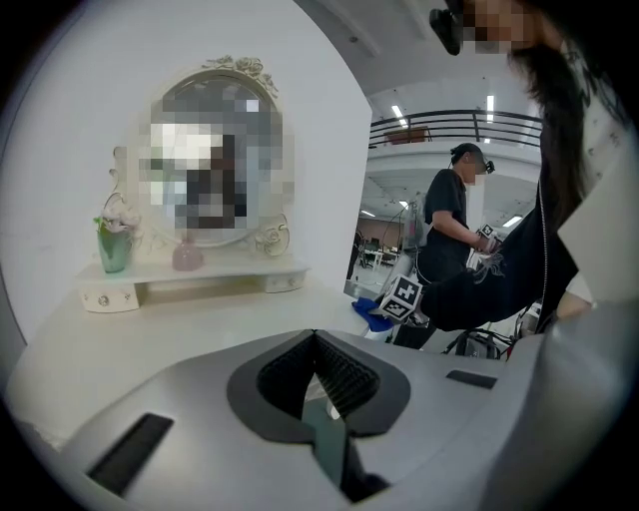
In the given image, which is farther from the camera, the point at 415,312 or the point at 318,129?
the point at 318,129

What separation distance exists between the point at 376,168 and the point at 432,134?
138.9 cm

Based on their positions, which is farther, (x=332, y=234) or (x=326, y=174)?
(x=332, y=234)

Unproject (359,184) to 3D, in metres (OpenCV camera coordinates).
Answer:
(0.289, -0.480, 0.943)

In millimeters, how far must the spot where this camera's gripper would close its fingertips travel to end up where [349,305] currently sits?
461

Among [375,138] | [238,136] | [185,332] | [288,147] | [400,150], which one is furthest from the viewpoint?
[375,138]

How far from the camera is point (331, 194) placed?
76.0cm

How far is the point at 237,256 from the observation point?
0.505 metres

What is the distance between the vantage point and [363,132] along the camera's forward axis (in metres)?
0.851

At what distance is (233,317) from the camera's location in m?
0.339

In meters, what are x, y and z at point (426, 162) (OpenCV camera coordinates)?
(1.847, -1.569, 1.970)

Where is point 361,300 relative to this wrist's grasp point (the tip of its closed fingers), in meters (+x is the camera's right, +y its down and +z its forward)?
(0.139, 0.097, 0.361)

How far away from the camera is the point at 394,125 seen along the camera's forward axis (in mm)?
2422

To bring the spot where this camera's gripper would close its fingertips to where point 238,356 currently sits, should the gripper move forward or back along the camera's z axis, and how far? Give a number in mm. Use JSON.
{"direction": "back", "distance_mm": 46}

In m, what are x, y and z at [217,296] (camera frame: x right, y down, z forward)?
(-0.304, 0.128, 0.403)

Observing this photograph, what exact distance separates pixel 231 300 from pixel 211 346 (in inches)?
7.27

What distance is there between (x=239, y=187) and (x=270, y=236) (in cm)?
21.3

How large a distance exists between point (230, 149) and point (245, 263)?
40.6 centimetres

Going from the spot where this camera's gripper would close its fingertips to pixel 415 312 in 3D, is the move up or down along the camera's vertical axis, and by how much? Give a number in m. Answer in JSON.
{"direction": "down", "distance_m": 0.099}

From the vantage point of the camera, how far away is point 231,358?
61 mm

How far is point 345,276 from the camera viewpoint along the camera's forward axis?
106.2 cm

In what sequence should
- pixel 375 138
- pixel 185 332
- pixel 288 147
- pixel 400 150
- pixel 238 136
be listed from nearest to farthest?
pixel 185 332 < pixel 238 136 < pixel 288 147 < pixel 400 150 < pixel 375 138

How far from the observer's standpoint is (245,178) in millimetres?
481

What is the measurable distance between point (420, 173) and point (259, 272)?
10.499 ft

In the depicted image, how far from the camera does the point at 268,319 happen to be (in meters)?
0.368

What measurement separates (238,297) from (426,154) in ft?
10.414

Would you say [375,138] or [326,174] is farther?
[375,138]
